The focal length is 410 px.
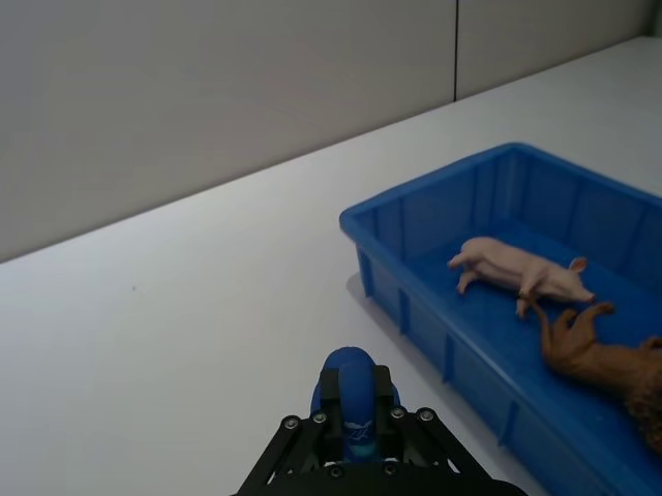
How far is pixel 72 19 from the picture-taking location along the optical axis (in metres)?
0.349

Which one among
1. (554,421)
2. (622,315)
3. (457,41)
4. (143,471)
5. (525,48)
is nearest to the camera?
(554,421)

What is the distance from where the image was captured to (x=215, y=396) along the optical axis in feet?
0.861

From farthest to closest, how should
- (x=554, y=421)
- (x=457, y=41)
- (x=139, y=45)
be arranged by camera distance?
1. (x=457, y=41)
2. (x=139, y=45)
3. (x=554, y=421)

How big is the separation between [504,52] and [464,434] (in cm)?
59.1

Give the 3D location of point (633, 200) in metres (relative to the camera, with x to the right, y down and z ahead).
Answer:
(0.196, -0.027, 0.263)

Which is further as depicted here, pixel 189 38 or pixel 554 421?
pixel 189 38

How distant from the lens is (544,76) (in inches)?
25.78

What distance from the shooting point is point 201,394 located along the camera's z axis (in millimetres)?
265

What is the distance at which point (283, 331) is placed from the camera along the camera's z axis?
301 millimetres

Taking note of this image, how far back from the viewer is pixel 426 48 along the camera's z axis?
21.57 inches

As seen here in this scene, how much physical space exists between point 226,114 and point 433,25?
303 mm

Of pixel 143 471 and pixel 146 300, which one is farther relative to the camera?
pixel 146 300

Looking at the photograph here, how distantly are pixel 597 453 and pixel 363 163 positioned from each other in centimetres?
38.2

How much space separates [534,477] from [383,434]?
11.8 centimetres

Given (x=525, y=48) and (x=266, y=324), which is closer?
(x=266, y=324)

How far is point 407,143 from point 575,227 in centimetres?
25.2

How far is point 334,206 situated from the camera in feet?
1.382

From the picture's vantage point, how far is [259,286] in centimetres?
34.0

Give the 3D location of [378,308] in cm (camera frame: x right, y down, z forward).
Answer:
(3.4, 5.1, 31.0)

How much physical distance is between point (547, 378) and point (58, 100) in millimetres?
456

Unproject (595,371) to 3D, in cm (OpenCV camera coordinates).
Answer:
(14.7, 7.3, 22.6)

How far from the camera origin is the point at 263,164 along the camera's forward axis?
1.678 ft
